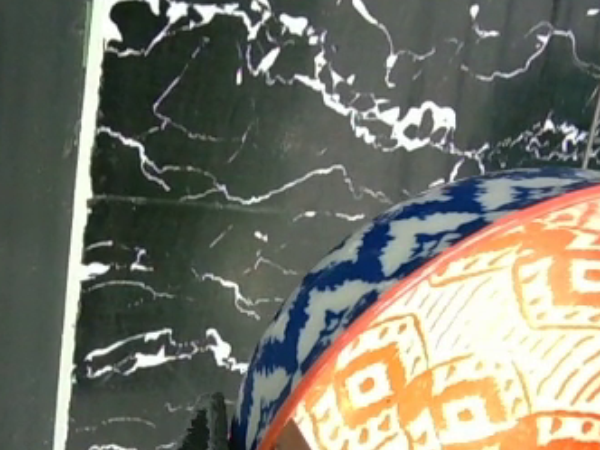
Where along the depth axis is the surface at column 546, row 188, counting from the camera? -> 11.2 cm
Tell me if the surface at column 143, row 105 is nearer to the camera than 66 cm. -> yes
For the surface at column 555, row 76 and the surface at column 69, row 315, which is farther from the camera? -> the surface at column 555, row 76
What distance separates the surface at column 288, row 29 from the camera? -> 33.2 cm
